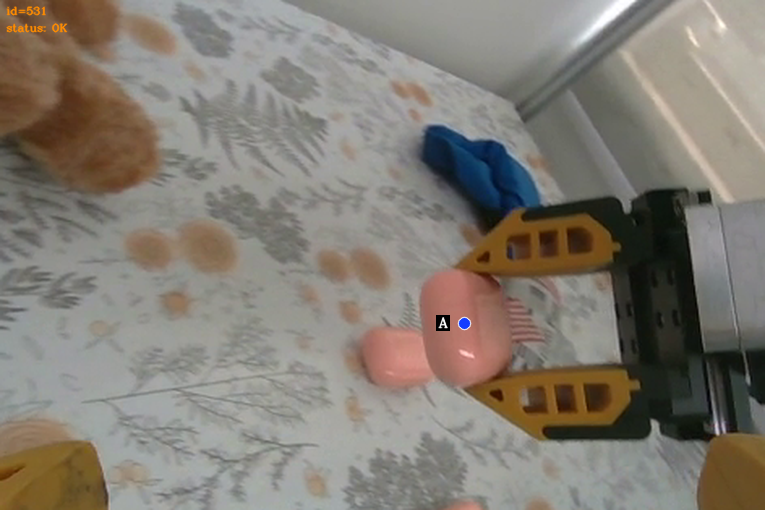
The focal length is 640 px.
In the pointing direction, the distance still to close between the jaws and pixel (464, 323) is five inches.
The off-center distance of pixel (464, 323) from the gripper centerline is one inch right.
